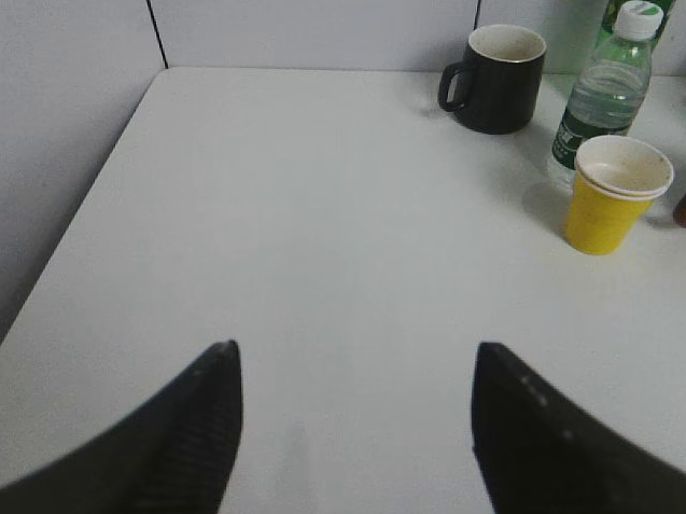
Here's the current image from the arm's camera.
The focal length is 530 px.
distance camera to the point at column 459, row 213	49.9 centimetres.
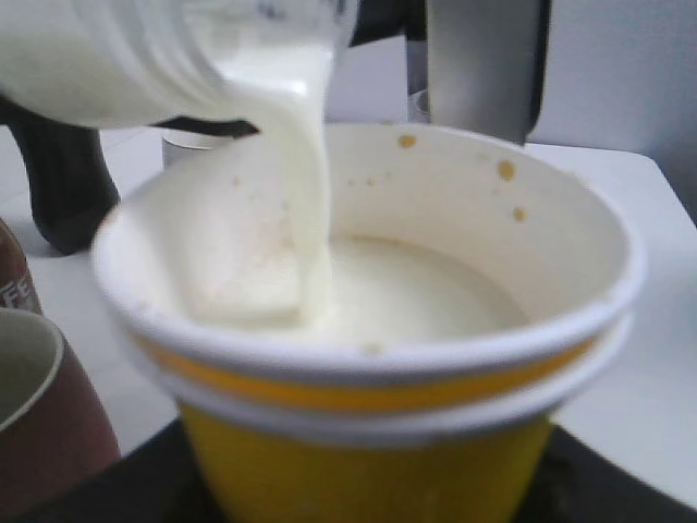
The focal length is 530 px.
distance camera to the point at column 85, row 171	39.2 centimetres.
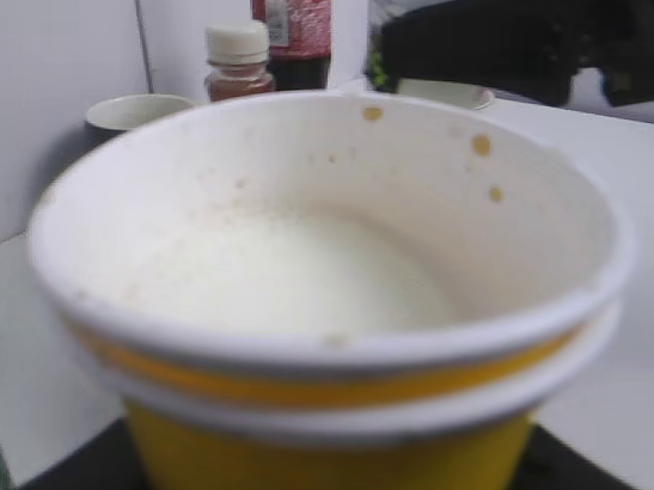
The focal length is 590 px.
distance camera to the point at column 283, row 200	11.5 centimetres.
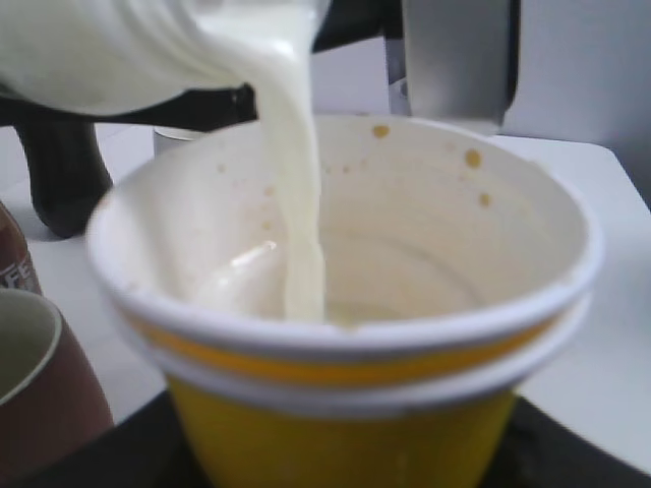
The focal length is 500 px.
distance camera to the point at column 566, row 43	54.9 centimetres.
